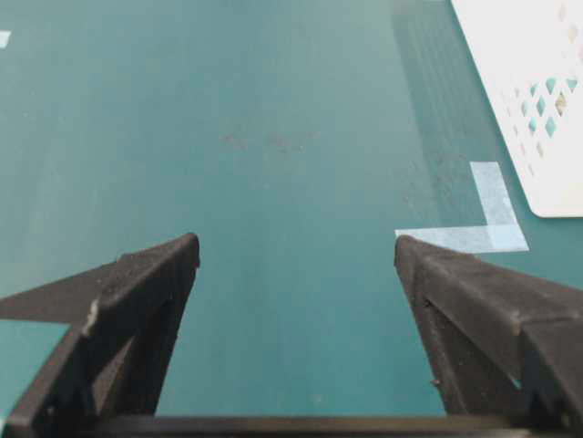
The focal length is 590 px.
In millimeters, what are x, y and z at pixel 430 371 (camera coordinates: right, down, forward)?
(69, 69, 284)

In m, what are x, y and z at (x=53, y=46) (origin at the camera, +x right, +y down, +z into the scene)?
(-0.160, -0.123, 0.404)

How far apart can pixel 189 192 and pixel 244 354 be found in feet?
0.342

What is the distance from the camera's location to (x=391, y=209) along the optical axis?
341 millimetres

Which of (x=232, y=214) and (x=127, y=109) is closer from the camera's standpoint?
(x=232, y=214)

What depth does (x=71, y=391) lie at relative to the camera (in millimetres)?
83

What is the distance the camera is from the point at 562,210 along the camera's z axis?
1.107 ft

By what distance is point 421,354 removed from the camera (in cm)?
28.9

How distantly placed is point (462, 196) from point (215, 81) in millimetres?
176

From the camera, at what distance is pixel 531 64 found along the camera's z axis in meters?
0.336

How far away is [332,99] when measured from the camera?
1.286ft

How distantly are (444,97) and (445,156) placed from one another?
55 mm

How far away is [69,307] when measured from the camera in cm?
9.5

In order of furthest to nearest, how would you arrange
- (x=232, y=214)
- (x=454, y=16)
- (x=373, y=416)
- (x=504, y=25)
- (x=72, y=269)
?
(x=454, y=16)
(x=504, y=25)
(x=232, y=214)
(x=72, y=269)
(x=373, y=416)

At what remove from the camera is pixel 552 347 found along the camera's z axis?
0.082 metres

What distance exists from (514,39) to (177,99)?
0.696 feet

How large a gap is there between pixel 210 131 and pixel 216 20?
0.114 m

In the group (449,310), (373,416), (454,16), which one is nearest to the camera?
(449,310)

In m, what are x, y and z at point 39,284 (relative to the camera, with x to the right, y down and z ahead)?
(-0.124, 0.028, 0.296)

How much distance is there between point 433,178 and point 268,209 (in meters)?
0.103

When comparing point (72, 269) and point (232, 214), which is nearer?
point (72, 269)

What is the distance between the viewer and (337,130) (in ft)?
1.231

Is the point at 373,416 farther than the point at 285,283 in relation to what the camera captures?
No
